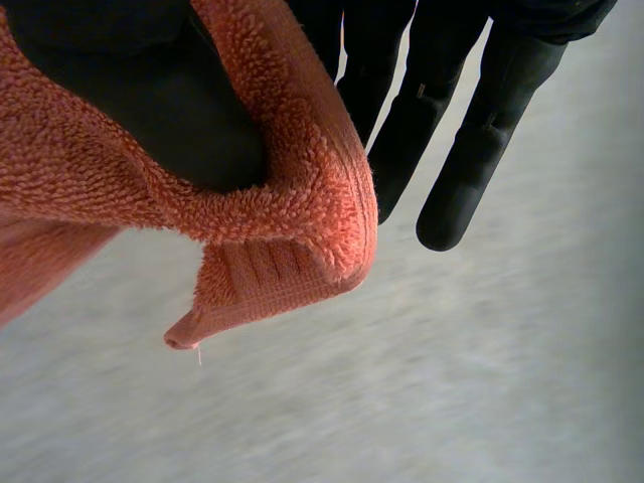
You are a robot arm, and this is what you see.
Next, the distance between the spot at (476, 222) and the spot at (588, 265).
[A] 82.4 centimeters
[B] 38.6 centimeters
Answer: [B]
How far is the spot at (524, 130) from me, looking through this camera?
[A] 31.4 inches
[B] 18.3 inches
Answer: [A]
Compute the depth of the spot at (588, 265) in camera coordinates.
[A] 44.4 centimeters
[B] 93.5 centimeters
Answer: [B]
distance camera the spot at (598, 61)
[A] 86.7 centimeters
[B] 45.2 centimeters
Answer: [A]
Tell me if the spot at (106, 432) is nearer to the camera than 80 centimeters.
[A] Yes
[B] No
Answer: [A]
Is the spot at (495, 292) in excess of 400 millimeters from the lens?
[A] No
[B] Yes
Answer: [B]
